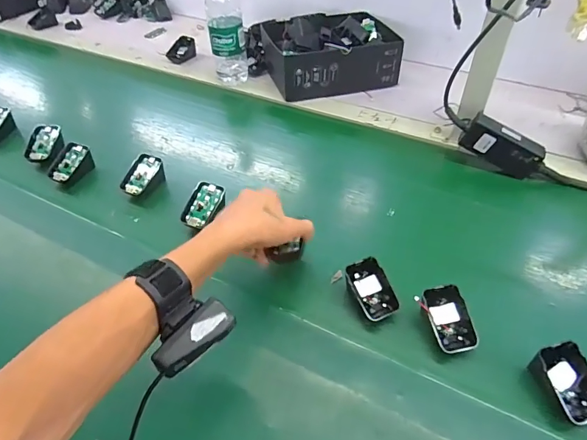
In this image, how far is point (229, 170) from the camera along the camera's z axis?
664 millimetres

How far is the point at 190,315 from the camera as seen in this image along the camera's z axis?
347 mm

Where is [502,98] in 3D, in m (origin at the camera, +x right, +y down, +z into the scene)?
(0.405, -0.236, 0.790)

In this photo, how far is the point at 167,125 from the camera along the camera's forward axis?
76.0cm

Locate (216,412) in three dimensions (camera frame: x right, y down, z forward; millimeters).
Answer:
(-75, 188, 403)

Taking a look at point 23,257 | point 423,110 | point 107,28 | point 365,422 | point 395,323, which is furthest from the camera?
point 107,28

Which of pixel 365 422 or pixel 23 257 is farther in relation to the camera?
pixel 23 257

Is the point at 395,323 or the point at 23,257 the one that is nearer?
the point at 395,323

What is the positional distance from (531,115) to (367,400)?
64.6 cm

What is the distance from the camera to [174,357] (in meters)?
0.325

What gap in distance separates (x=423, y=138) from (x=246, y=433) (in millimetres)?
534

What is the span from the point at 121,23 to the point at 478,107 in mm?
972

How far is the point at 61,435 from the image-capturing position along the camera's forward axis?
27.6 centimetres

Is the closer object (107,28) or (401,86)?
(401,86)

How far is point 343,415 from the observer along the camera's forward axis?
15.59 inches

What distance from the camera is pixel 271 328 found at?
0.463 metres

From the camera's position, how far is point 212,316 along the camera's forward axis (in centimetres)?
35.0

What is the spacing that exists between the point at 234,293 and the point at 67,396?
0.738ft

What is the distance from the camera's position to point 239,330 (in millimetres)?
451

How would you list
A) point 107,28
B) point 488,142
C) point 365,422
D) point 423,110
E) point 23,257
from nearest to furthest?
point 365,422
point 23,257
point 488,142
point 423,110
point 107,28

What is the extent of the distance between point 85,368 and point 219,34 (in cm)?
66.6

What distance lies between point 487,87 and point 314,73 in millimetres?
305

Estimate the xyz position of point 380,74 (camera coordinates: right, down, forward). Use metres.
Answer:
(0.171, -0.287, 0.807)
